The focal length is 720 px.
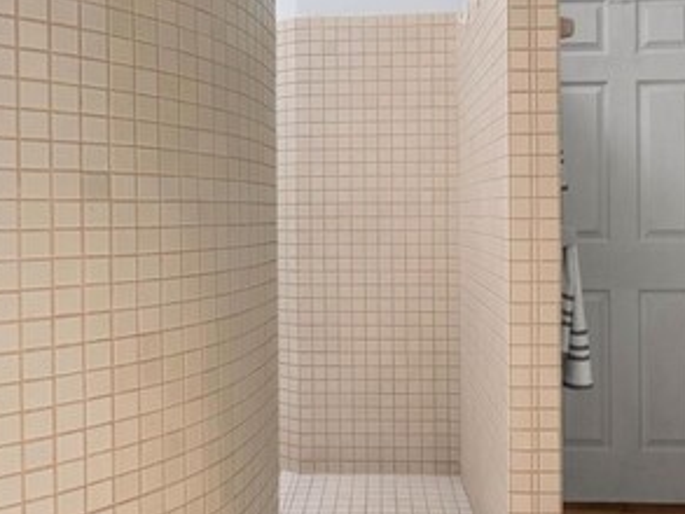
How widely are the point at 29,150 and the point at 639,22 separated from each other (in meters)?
2.06

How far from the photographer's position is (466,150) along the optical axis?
2034 millimetres

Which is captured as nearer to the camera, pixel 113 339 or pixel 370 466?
pixel 113 339

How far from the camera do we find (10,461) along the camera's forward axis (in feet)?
3.41

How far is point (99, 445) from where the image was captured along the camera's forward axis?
1121 millimetres

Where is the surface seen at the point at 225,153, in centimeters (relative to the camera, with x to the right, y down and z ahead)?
(-22, -20, 134)

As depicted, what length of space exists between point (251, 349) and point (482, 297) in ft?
2.09

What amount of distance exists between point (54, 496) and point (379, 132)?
1533mm

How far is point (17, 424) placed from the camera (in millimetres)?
1042

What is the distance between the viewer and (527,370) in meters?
1.47

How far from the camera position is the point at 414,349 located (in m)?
2.34

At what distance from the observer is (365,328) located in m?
2.34

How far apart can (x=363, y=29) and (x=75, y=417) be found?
1.61 m

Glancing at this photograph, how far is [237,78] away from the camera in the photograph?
1383 mm

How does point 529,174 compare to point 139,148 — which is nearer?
point 139,148

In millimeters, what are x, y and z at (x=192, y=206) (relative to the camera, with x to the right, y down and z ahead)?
(-260, -89, 1256)

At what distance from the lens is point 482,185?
1.75 m

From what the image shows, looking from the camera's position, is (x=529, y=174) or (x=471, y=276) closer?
(x=529, y=174)

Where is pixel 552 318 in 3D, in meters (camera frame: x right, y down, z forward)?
(0.43, 0.12, 1.46)

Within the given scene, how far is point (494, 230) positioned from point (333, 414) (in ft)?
3.34

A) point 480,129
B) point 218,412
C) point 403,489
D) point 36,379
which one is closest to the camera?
point 36,379

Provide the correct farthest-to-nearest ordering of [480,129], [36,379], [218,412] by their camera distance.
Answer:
[480,129]
[218,412]
[36,379]

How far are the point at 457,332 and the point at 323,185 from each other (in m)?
0.64
